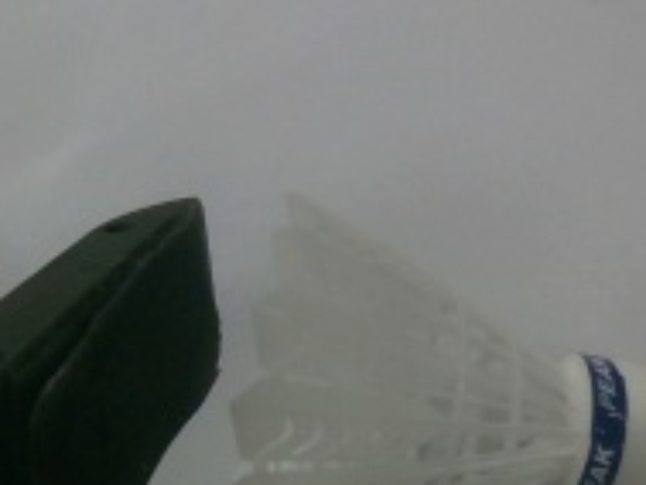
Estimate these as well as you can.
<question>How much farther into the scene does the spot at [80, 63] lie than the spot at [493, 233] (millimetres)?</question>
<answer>Around 72 mm.</answer>
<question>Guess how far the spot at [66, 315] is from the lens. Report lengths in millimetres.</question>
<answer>Around 70 mm.</answer>
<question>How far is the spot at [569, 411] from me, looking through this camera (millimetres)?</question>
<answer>Around 123 mm.</answer>
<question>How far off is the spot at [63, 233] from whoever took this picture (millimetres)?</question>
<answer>Around 206 mm.</answer>
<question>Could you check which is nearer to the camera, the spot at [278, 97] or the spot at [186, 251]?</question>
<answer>The spot at [186, 251].</answer>
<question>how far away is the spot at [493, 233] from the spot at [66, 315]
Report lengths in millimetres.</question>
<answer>Around 133 mm.</answer>
